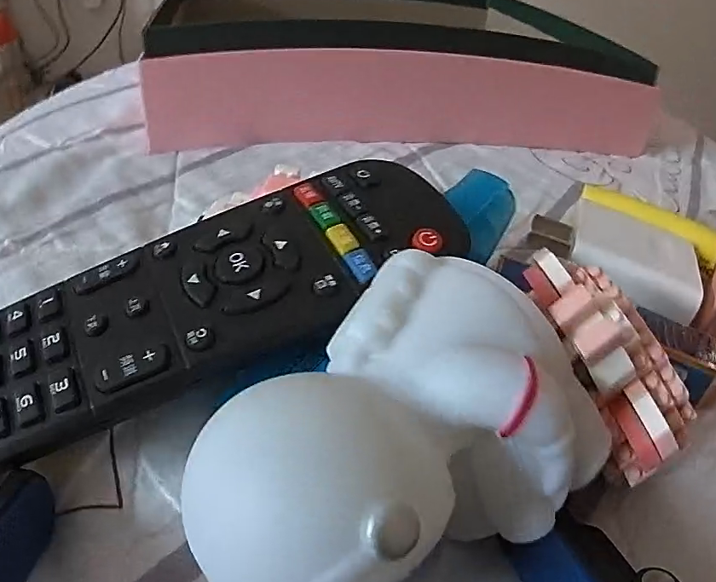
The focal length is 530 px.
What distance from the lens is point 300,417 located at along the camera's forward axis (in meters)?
0.067

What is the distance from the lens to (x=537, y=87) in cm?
24.3

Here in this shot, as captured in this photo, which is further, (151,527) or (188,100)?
(188,100)

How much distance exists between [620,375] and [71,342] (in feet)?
0.356

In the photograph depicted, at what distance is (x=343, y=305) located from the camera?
0.337 ft

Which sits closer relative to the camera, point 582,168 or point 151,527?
point 151,527

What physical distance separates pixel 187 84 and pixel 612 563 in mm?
221

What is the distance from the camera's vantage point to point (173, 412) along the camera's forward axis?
10.5cm

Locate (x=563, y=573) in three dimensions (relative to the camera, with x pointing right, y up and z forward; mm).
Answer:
(36, -45, 73)

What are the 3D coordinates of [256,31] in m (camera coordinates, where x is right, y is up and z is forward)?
(-0.039, 0.111, 0.202)

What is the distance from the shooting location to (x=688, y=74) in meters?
1.501

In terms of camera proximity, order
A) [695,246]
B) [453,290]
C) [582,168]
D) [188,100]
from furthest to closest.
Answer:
[582,168]
[188,100]
[695,246]
[453,290]

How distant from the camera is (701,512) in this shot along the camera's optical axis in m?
0.096

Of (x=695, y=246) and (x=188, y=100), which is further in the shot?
(x=188, y=100)

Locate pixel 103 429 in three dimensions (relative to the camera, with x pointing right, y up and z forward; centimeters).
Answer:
(-4.8, -2.6, 9.0)

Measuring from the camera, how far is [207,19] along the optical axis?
1.231ft

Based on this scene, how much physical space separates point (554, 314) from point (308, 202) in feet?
0.202

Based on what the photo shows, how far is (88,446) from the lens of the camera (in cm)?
9.6

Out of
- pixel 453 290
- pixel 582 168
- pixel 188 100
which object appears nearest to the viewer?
pixel 453 290

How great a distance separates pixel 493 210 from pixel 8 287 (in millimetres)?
139

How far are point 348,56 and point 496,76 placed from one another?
0.074 metres

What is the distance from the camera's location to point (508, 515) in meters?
0.077
